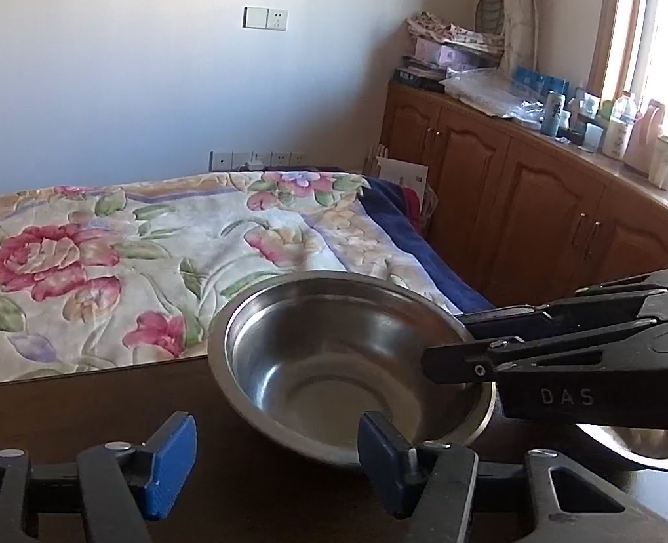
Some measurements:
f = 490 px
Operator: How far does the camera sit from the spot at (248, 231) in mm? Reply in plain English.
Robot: Approximately 1004 millimeters.
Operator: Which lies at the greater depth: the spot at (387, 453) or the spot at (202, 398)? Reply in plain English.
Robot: The spot at (202, 398), I'd say.
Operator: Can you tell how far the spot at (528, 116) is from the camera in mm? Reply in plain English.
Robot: It's roughly 1481 millimeters from the lens.
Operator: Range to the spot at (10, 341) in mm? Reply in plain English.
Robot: It's roughly 594 millimeters from the lens.
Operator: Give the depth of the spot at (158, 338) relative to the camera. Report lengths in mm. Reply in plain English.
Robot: 682 millimeters.
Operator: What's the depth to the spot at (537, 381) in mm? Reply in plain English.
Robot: The depth is 152 millimeters.
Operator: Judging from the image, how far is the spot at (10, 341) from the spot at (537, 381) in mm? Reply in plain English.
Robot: The distance is about 697 millimeters.
